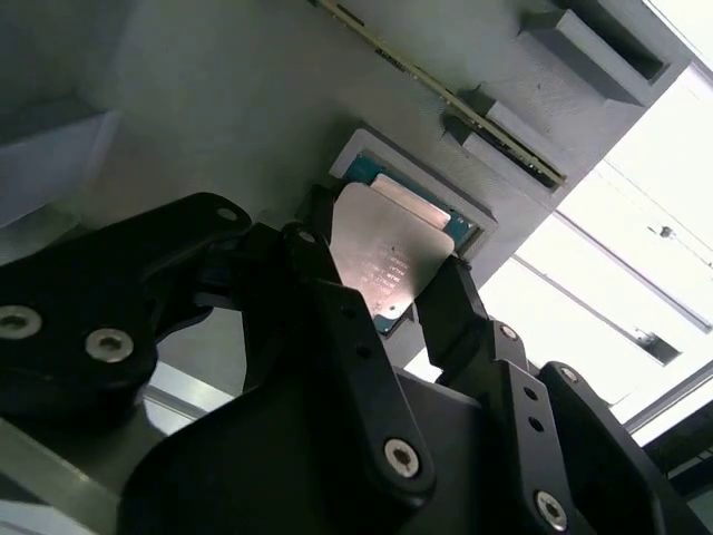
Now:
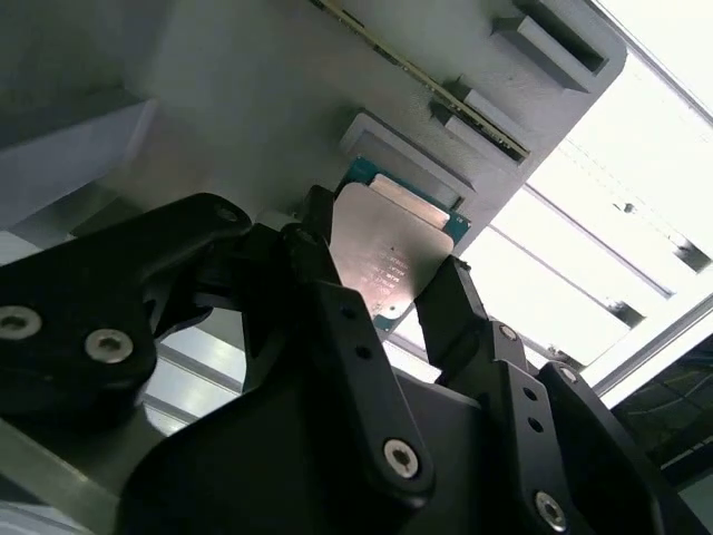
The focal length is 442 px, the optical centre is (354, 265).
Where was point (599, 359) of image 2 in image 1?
[628, 397]
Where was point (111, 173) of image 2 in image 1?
[69, 196]
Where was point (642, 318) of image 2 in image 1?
[677, 353]
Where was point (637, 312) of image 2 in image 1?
[672, 347]
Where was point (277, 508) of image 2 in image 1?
on the gripper
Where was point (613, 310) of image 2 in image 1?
[643, 343]
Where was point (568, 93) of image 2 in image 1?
[611, 104]
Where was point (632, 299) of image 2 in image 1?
[665, 332]
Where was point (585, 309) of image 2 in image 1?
[613, 344]
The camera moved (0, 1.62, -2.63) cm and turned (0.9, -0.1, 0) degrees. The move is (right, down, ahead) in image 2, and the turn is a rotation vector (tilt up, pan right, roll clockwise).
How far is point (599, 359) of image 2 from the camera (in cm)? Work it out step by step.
Same point in image 1: (628, 397)
Lens distortion: small
Corrected for the turn = (628, 397) rotated by (-0.9, 0.1, 0) degrees = (630, 405)
Parallax in y = 405 − 359 = 46 px
Pixels from centre = 405 − 265 = 140 px
Depth = (focal length × move down − pixels from centre × move ahead) ÷ parallax = (442 × 1.62 − 140 × (-2.63)) ÷ 46 = (716.04 − (-368.2)) ÷ 46 = 1084.24 ÷ 46 = 23.6 cm
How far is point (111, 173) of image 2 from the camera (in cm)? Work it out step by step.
Same point in image 1: (69, 196)
Lens distortion: small
Corrected for the turn = (69, 196) rotated by (-0.9, 0.1, 0) degrees = (71, 203)
Parallax in x = 71 − 111 = -40 px
Pixels from centre = 71 − 354 = -283 px
Depth = (focal length × move right − pixels from centre × move ahead) ÷ parallax = (442 × 0 − (-283) × (-2.63)) ÷ (-40) = (0 − 744.29) ÷ (-40) = -744.29 ÷ (-40) = 18.6 cm
